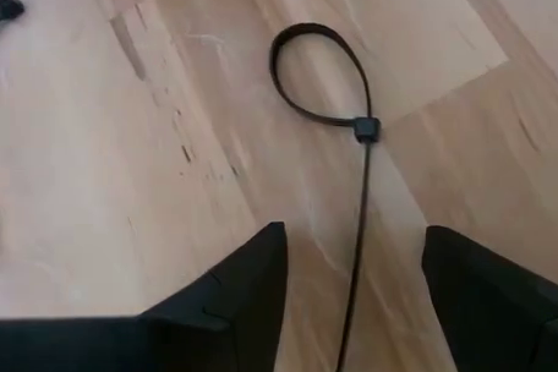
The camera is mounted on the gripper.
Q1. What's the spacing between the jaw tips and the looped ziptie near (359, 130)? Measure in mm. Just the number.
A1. 32

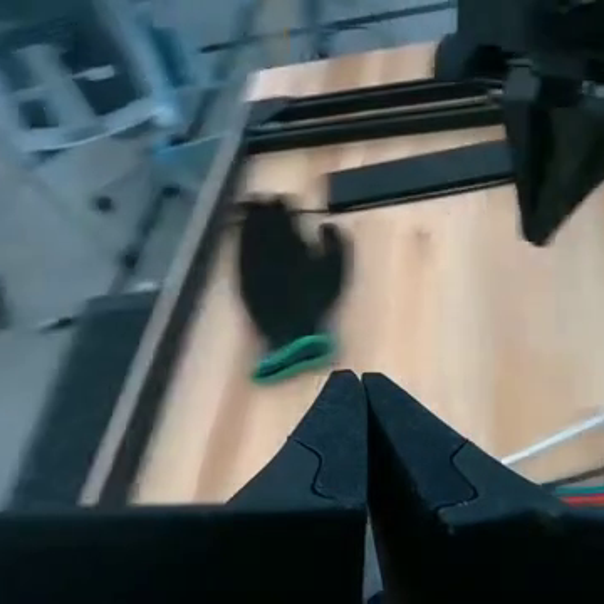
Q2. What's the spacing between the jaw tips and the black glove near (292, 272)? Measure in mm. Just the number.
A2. 399

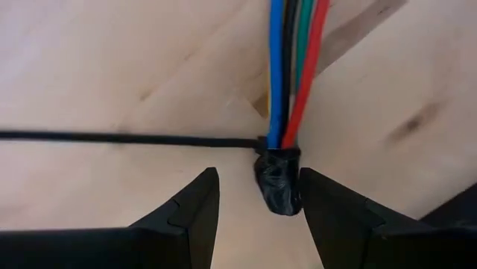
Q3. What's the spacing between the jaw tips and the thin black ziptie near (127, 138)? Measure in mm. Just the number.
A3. 67

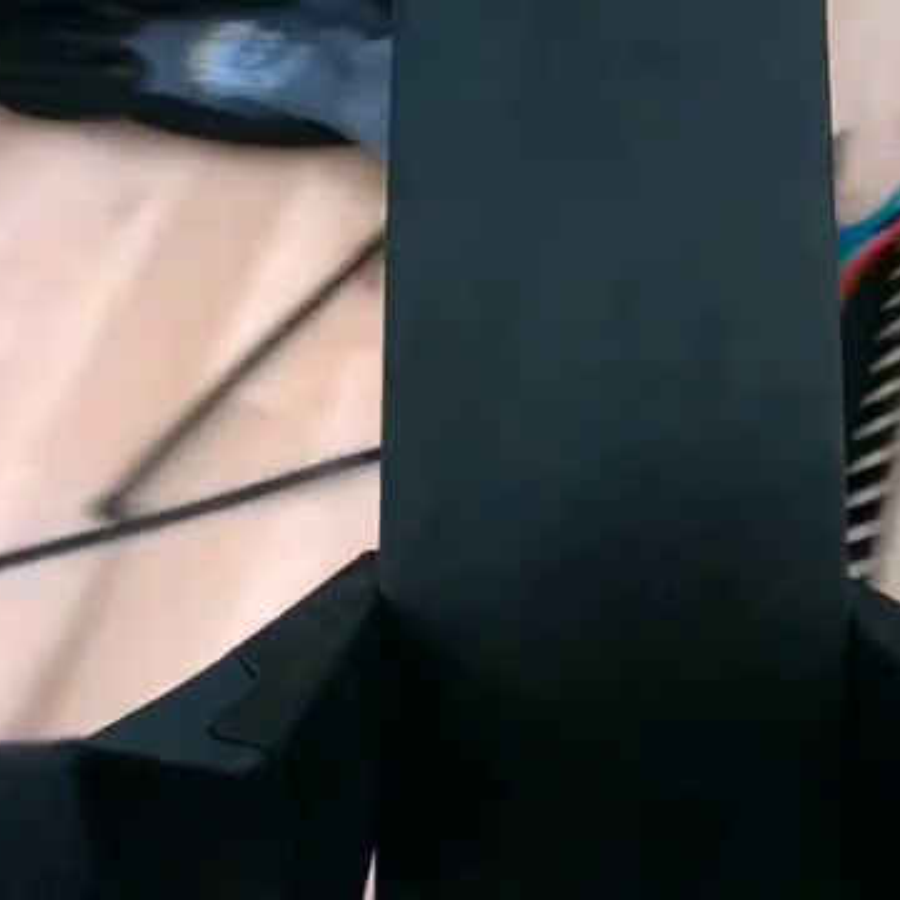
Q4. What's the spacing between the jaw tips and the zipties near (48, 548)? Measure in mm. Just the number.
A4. 232

